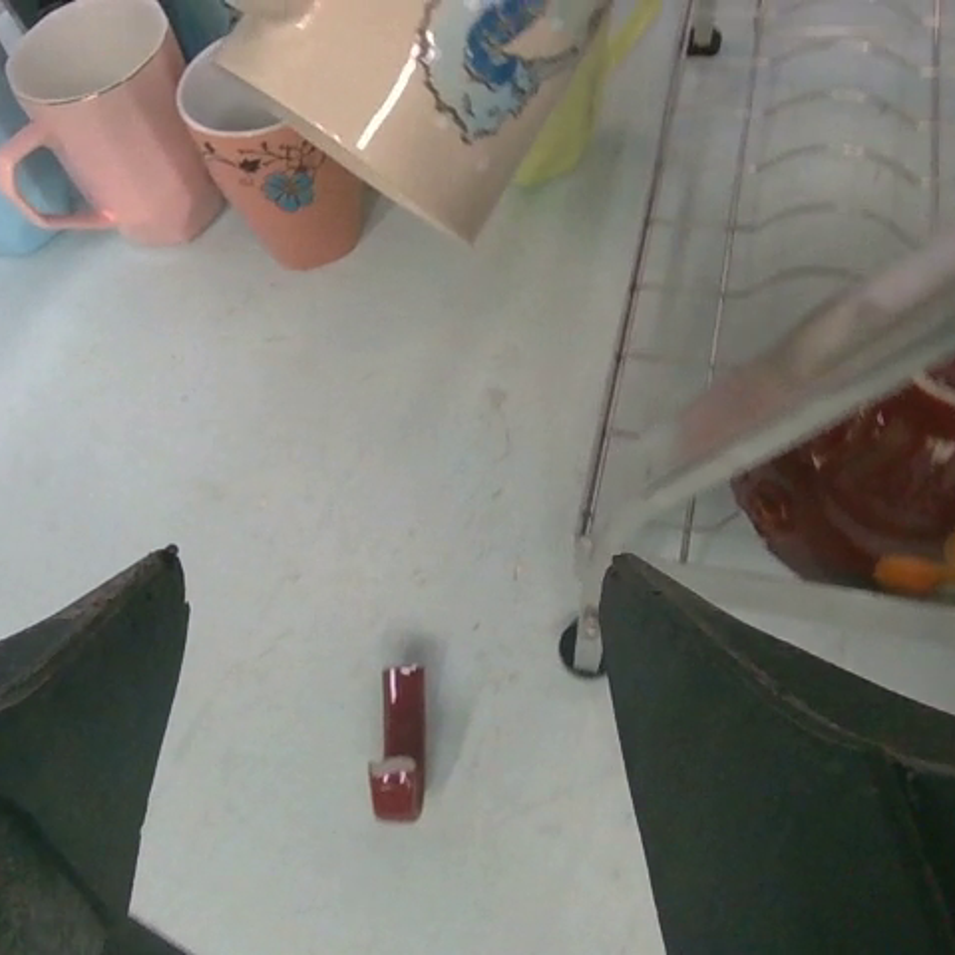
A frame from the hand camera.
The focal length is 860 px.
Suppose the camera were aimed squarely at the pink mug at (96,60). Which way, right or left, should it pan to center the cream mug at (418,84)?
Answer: right
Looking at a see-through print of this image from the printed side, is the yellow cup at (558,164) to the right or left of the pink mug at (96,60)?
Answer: right
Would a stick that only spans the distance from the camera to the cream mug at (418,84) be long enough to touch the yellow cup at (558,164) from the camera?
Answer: no
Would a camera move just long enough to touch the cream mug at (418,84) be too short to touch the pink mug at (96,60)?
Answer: yes
